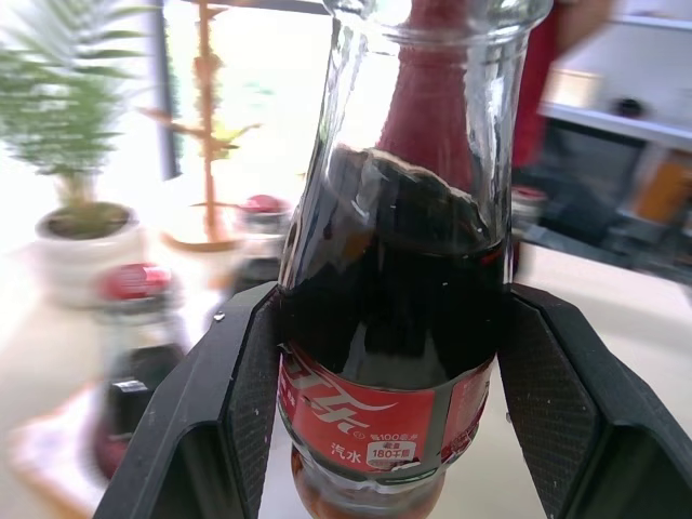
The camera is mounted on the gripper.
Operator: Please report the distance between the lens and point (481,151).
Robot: 8 cm
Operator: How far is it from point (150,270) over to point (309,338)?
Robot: 13 cm
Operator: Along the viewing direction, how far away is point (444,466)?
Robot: 9 cm
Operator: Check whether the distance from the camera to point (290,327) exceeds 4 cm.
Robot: yes
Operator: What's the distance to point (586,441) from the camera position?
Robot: 6 cm
